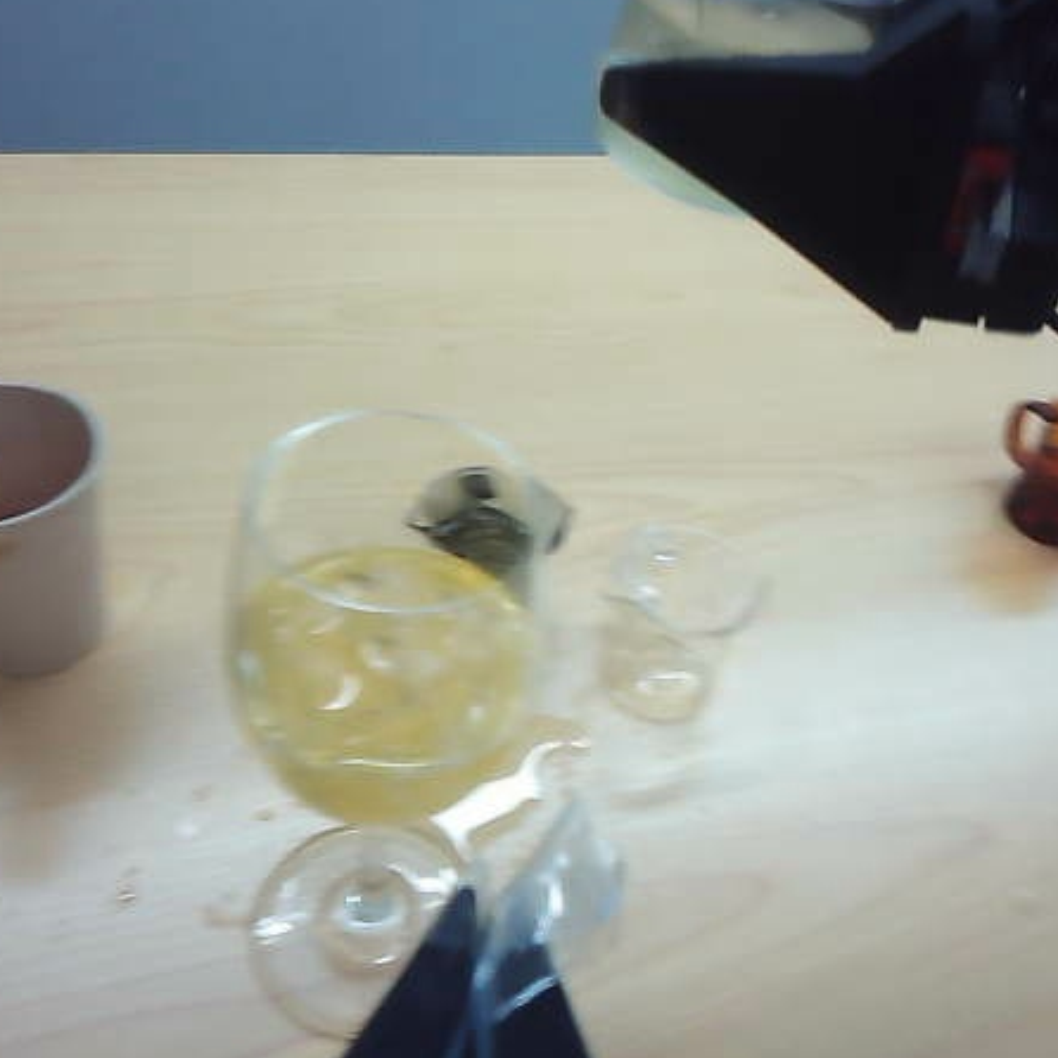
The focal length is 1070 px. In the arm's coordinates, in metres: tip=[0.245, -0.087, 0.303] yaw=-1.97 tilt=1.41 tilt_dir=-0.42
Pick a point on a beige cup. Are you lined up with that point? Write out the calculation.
Beige cup: pixel (20, 603)
Going straight down, the gripper lands: below the image
Gap right in the image ≈ -0.171 m
Gap up in the image ≈ 0.224 m
Image right, in the arm's axes = (cos(yaw), sin(yaw)) = (cos(-1.97), sin(-1.97)) = (-0.389, -0.921)
Image up, in the arm's axes = (-sin(yaw), cos(yaw)) = (0.921, -0.389)
Move = gap right × image right + gap up × image up = -0.171 × (-0.389, -0.921) + 0.224 × (0.921, -0.389) = (0.273, 0.070) m
Goal = tip + move = (0.245, -0.087) + (0.273, 0.070) = (0.518, -0.017) m
Length of the move = √(0.273² + 0.070²) = 0.282 m
Lined up (within 0.02 m)? 0.282 ≥ 0.02, so no
